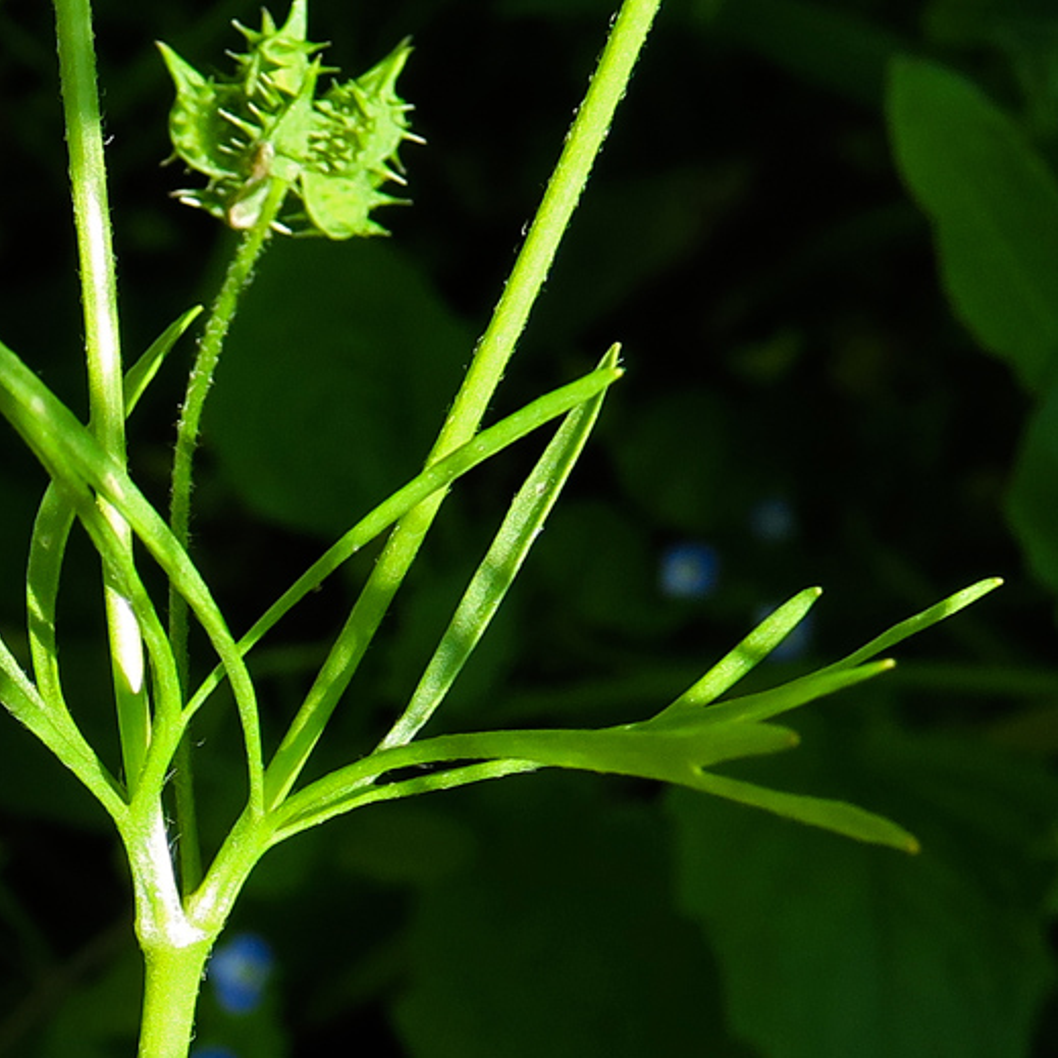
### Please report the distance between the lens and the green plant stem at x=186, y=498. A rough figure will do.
5 in

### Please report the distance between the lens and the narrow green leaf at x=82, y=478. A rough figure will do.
5 in

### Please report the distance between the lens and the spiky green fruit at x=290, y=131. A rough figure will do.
5 in

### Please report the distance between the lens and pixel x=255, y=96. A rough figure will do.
5 in

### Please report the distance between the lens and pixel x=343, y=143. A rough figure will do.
5 in

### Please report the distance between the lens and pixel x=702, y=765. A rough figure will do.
5 in

